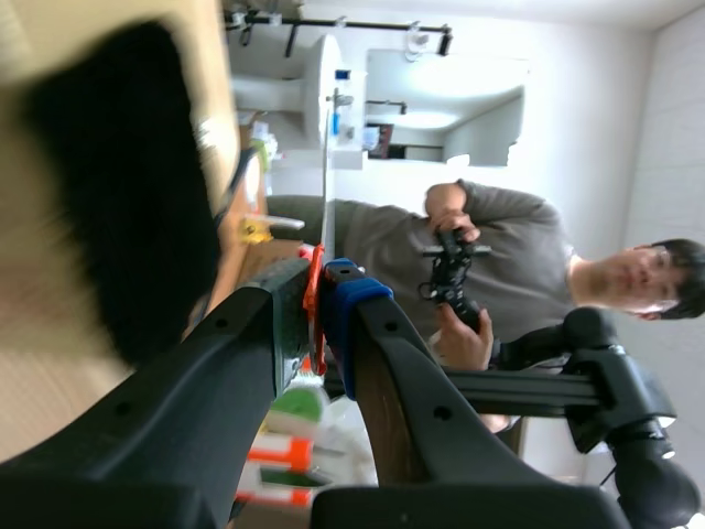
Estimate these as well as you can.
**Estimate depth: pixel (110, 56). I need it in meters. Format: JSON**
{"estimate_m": 0.11}

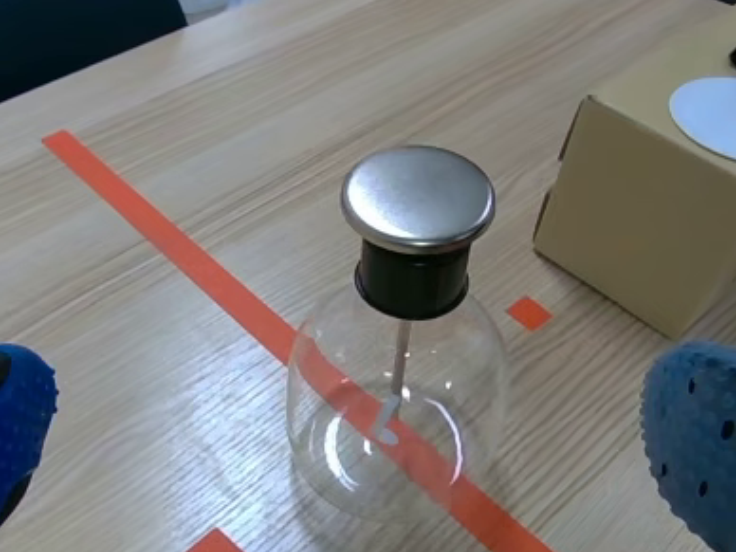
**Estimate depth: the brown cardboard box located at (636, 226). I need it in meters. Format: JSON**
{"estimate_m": 0.40}

